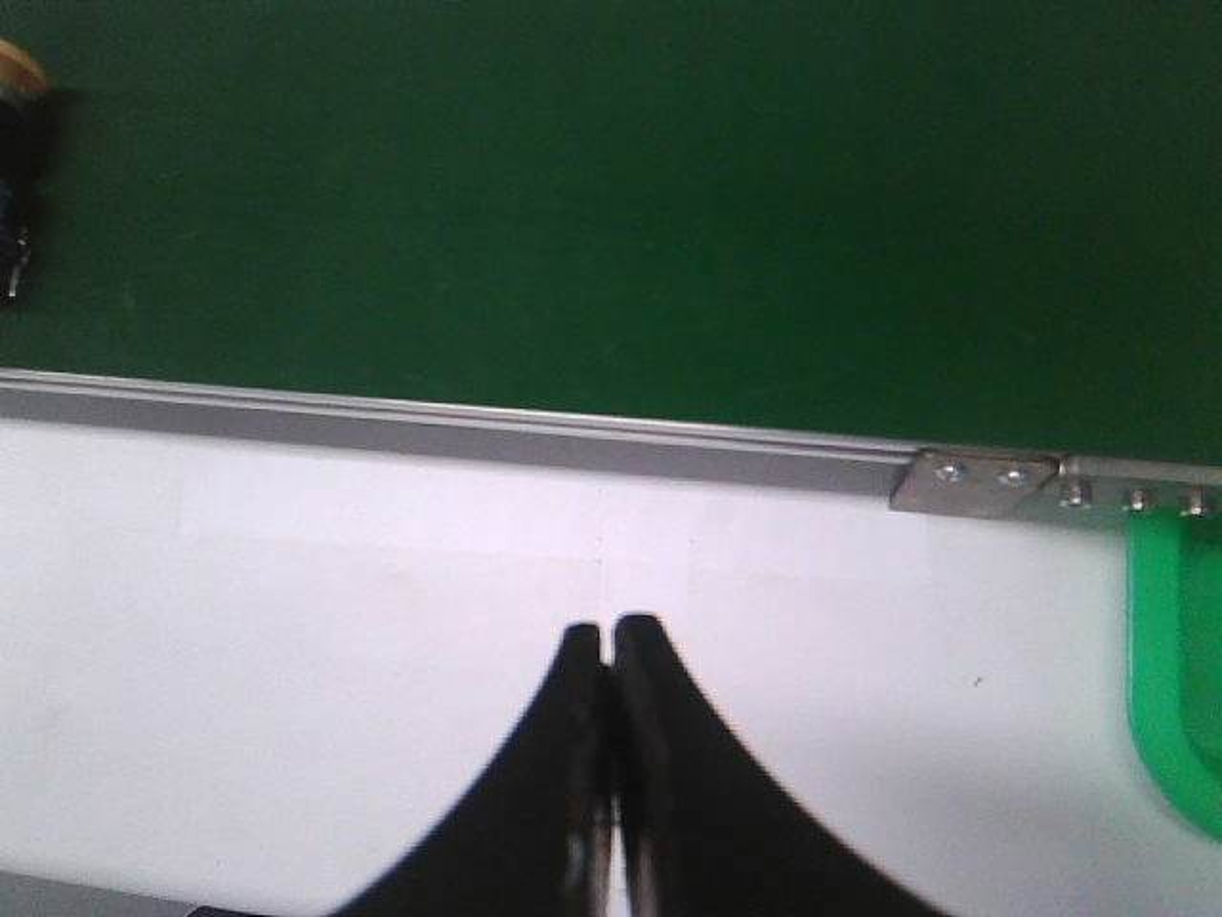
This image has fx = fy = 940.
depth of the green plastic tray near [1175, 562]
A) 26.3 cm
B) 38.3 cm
A
